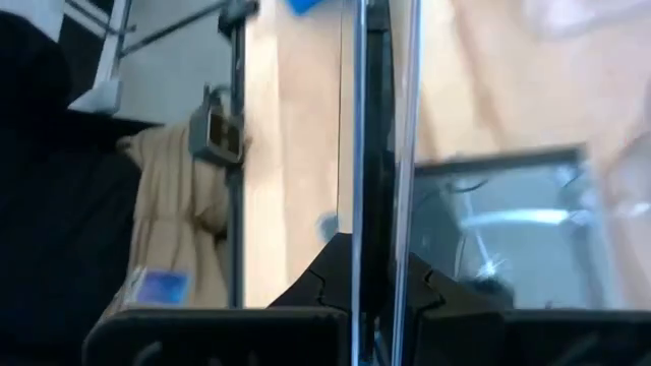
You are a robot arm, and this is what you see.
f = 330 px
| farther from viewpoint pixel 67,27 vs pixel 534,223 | pixel 67,27 |
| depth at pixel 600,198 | 20.4 cm |
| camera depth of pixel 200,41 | 185.3 cm |
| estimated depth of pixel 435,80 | 27.6 cm |
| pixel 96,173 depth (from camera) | 63.3 cm |
